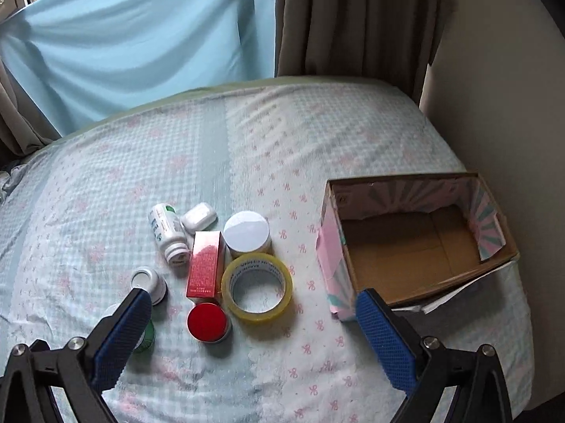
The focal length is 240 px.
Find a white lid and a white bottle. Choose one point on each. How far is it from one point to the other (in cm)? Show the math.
White lid: at (246, 229), depth ≈ 35.6 cm
White bottle: at (170, 236), depth ≈ 35.7 cm
Gap across the image ≈ 11.9 cm
Depth gap = 35.7 - 35.6 = 0.1 cm
Straight-line distance = √(gap across the image² + depth gap²) = √(11.9² + 0.1²) = 11.9 cm
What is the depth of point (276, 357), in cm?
29.0
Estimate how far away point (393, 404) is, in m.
0.218
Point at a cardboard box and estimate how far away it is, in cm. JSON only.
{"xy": [409, 236], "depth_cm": 34.8}
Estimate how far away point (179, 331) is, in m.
0.320
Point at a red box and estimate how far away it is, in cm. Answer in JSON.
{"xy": [203, 284], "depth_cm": 31.9}
